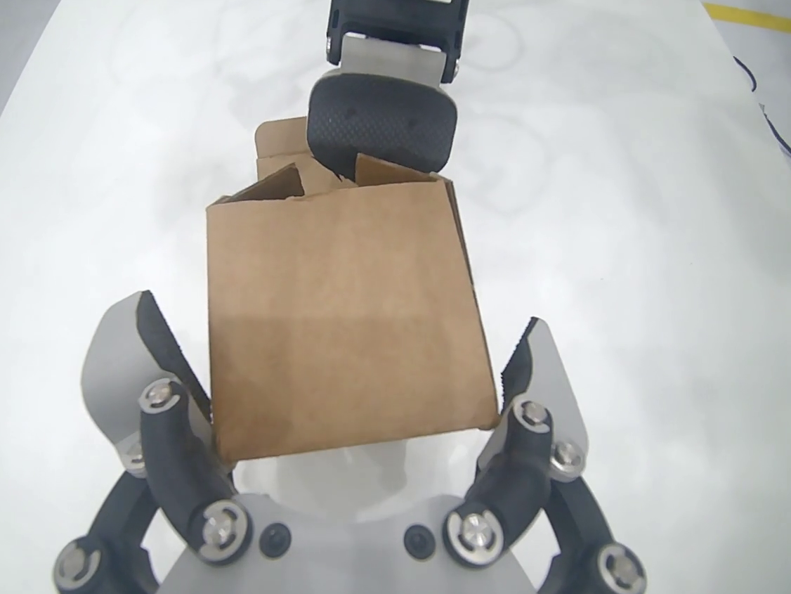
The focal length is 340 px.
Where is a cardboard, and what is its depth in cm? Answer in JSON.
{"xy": [347, 332], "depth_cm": 9.3}
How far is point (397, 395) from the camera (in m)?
0.09
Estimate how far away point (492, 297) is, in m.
0.19
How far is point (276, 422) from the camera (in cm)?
8.8
